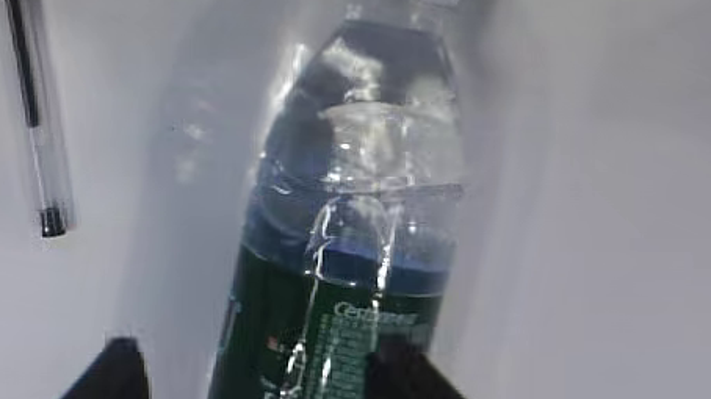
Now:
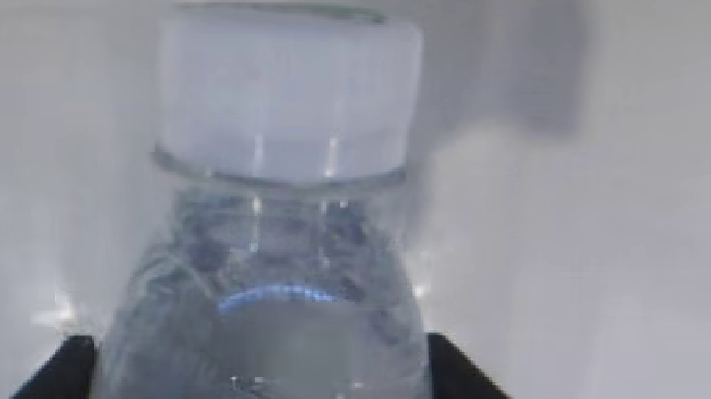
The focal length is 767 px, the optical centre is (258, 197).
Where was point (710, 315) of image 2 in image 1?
[655, 186]
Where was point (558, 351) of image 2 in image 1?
[552, 201]
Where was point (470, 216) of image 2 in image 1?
[501, 99]
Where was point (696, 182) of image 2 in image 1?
[647, 91]
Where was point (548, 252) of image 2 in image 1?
[550, 129]
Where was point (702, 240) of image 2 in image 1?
[650, 131]
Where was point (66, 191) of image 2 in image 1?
[254, 55]
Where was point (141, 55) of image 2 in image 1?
out of view
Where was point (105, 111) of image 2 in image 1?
[286, 7]
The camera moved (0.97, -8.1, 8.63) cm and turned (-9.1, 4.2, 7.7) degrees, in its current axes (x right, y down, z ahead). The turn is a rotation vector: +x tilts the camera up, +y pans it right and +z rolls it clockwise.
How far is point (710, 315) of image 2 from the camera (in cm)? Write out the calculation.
Same point in image 1: (655, 186)
Lens distortion: small
Without the rotation = (655, 186) rotated by (9.1, -4.2, -7.7) degrees = (580, 17)
Shift in y = 17 - 315 = -298 px
Pixels from centre = 17 - 197 = -180 px
Depth = (focal length × move down - pixels from centre × move ahead) / shift = (767 × (-8.1) - (-180) × 8.63) / (-298) = (-6212.7 - (-1553.4)) / (-298) = -4659.3 / (-298) = 15.6 cm
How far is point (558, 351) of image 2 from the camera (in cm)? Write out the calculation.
Same point in image 1: (552, 201)
Lens distortion: small
Without the rotation = (552, 201) rotated by (9.1, -4.2, -7.7) degrees = (483, 44)
Shift in y = 44 - 351 = -307 px
Pixels from centre = 44 - 197 = -153 px
Depth = (focal length × move down - pixels from centre × move ahead) / shift = (767 × (-8.1) - (-153) × 8.63) / (-307) = (-6212.7 - (-1320.39)) / (-307) = -4892.31 / (-307) = 15.9 cm
